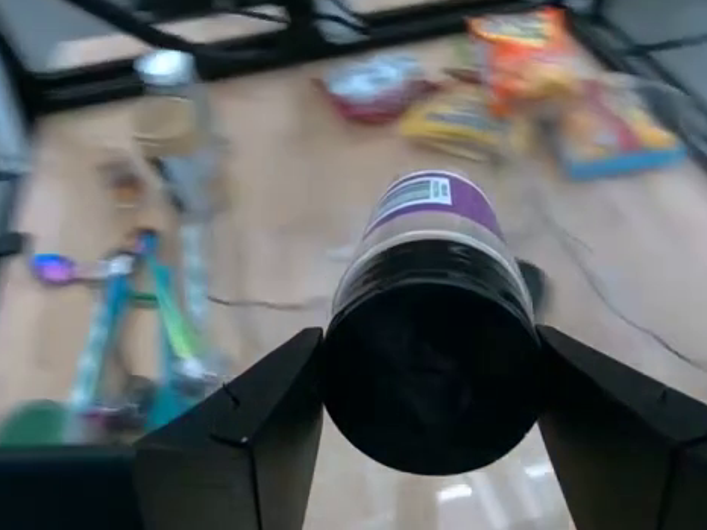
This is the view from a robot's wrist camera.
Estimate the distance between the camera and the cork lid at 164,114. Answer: about 434 mm
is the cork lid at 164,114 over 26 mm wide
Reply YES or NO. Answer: YES
